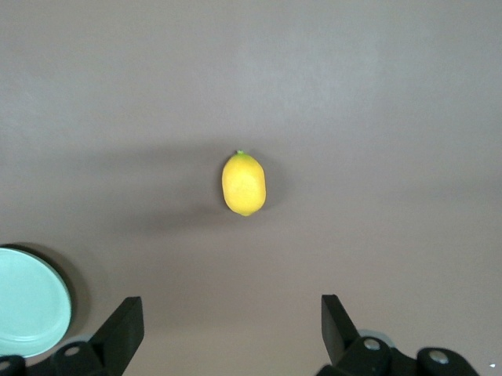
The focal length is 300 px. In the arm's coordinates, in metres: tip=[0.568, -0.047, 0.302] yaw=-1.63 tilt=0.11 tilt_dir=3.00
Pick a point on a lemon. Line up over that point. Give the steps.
Lemon: at (243, 182)
Going straight down, the gripper lands at: (244, 191)
Offset right in the image ≈ -0.001 m
Offset up in the image ≈ 0.012 m
Image right, in the arm's axes = (cos(yaw), sin(yaw)) = (cos(-1.63), sin(-1.63)) = (-0.059, -0.998)
Image up, in the arm's axes = (-sin(yaw), cos(yaw)) = (0.998, -0.059)
Move = offset right × image right + offset up × image up = -0.001 × (-0.059, -0.998) + 0.012 × (0.998, -0.059) = (0.012, 0.000) m
Target = tip + move = (0.568, -0.047) + (0.012, 0.000) = (0.580, -0.047) m
Distance to move = √(0.012² + 0.000²) = 0.012 m
Already lined up (within 0.02 m)? 0.012 < 0.02, so yes
